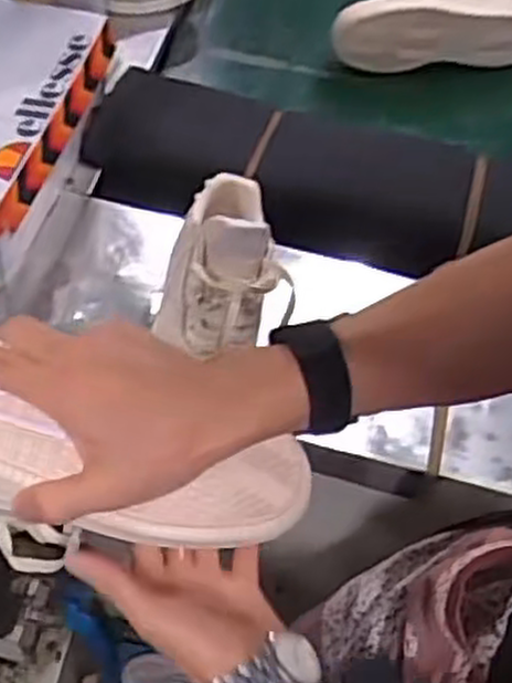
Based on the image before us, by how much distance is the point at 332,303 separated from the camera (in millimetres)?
979

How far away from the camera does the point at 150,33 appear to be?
112.6 cm

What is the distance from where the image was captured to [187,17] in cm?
114.2

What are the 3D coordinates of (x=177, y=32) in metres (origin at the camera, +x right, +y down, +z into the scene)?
(-0.103, -0.384, 1.134)

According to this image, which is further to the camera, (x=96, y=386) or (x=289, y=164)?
(x=289, y=164)

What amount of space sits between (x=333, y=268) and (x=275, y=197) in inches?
3.90

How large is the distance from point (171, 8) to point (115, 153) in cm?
25.5

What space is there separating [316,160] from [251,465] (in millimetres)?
613

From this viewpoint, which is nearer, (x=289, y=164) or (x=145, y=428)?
(x=145, y=428)

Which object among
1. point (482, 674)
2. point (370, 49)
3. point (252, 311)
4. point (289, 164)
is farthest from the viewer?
point (370, 49)

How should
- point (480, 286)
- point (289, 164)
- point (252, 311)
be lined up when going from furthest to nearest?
1. point (289, 164)
2. point (252, 311)
3. point (480, 286)

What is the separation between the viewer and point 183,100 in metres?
1.02

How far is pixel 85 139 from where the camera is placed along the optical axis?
1006mm

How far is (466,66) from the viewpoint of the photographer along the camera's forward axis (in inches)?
47.32

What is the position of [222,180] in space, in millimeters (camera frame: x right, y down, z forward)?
(-34, -149, 837)

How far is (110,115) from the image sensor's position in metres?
1.02

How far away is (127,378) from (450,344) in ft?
0.52

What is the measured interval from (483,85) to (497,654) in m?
0.87

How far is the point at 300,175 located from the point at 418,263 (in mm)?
163

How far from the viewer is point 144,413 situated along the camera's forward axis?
42.5 centimetres

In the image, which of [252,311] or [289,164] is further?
[289,164]

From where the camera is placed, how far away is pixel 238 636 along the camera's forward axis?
470mm

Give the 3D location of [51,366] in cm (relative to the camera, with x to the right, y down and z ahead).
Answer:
(-10.7, 1.3, 44.4)
